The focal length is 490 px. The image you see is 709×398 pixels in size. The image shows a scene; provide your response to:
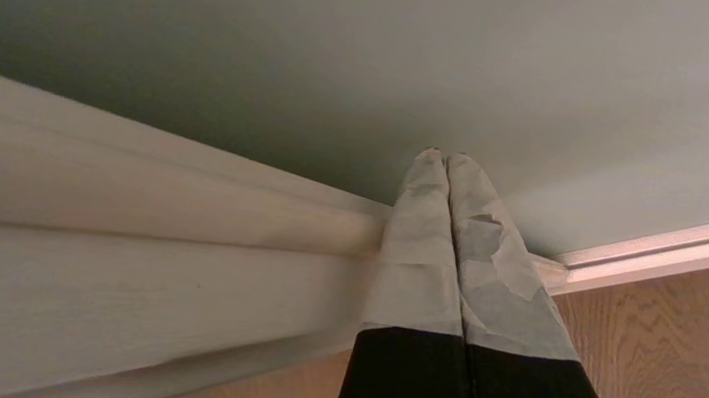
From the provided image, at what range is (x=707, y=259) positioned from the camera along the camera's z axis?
62.3cm

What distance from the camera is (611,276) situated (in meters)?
0.67

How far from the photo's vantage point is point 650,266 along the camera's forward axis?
2.118ft

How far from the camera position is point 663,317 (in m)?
0.65

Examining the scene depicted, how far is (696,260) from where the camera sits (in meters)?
0.63

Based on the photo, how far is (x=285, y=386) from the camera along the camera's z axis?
0.90 meters

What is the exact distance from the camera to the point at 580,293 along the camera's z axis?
70.6 cm
